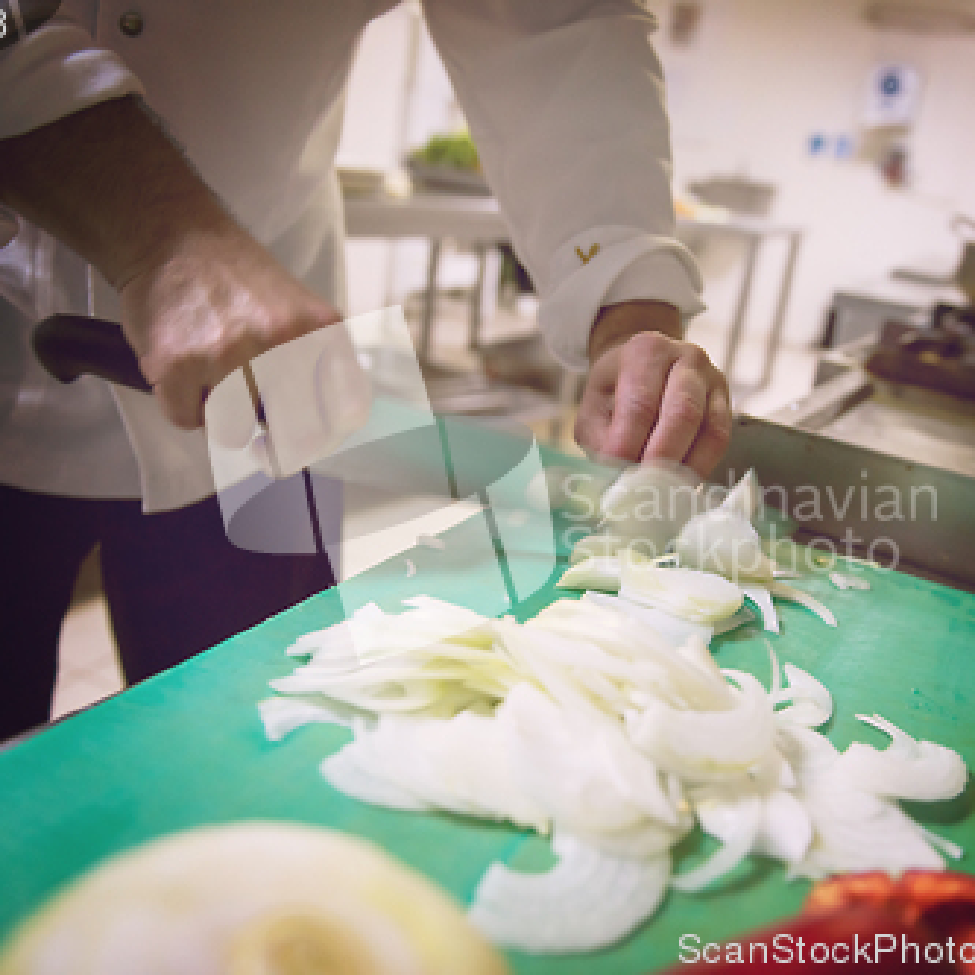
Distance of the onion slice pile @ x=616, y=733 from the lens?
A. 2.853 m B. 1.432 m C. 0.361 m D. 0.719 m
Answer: C
